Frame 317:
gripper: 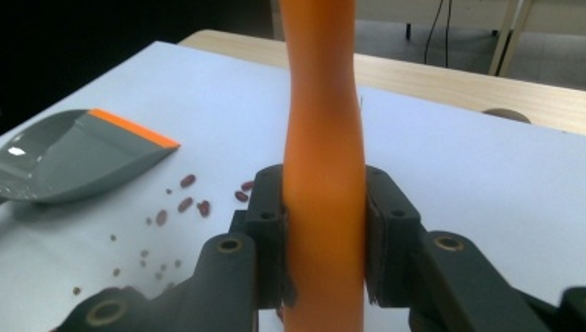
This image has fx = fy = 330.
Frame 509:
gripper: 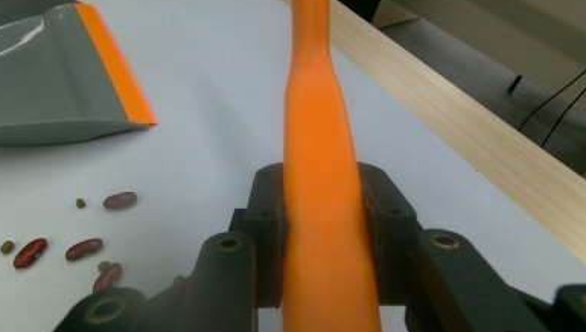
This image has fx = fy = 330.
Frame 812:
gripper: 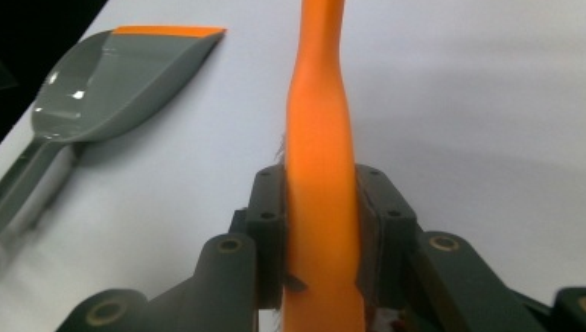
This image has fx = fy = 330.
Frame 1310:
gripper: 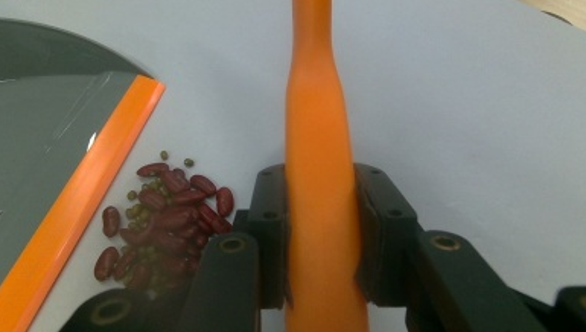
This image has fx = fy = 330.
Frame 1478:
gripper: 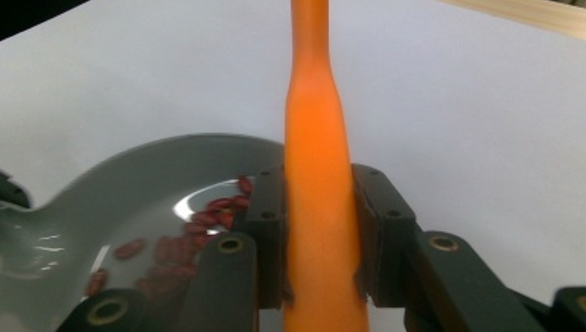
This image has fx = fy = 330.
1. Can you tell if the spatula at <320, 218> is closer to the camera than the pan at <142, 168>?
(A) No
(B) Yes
(B) Yes
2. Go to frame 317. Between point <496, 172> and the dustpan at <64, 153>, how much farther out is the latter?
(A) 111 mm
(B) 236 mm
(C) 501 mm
(A) 111 mm
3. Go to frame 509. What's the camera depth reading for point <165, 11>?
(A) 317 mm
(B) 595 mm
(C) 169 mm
(A) 317 mm
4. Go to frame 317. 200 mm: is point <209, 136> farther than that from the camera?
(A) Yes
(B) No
(A) Yes
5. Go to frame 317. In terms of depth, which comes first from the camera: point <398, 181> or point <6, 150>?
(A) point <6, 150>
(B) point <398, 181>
(B) point <398, 181>
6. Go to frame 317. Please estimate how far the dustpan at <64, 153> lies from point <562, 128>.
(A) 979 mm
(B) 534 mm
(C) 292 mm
(B) 534 mm
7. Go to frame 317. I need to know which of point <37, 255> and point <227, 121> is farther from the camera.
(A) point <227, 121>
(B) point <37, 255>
(A) point <227, 121>
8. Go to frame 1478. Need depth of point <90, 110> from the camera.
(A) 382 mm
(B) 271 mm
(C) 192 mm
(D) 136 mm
(B) 271 mm
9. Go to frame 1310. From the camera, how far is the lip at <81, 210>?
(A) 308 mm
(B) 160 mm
(B) 160 mm
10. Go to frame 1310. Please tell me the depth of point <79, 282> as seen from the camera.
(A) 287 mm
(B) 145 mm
(B) 145 mm
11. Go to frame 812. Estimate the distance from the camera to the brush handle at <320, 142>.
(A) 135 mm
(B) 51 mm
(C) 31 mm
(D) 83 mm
(D) 83 mm
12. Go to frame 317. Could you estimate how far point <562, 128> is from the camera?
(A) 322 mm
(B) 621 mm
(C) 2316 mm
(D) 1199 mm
(A) 322 mm
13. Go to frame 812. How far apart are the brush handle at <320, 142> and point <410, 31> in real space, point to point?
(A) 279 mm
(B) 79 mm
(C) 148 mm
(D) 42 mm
(C) 148 mm
